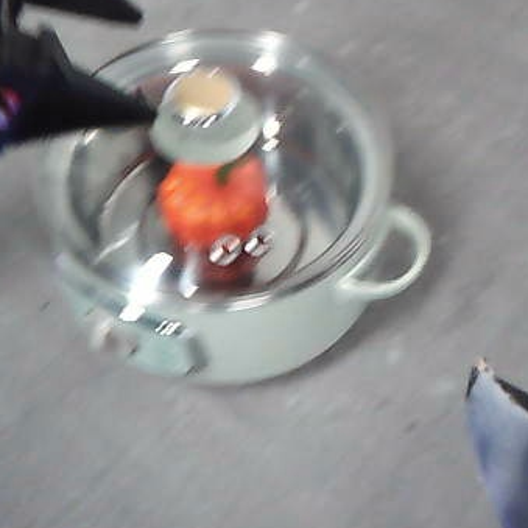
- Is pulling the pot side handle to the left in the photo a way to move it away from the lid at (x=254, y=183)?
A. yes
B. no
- B. no
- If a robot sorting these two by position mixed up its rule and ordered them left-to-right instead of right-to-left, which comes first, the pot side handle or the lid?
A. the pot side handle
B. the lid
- B. the lid
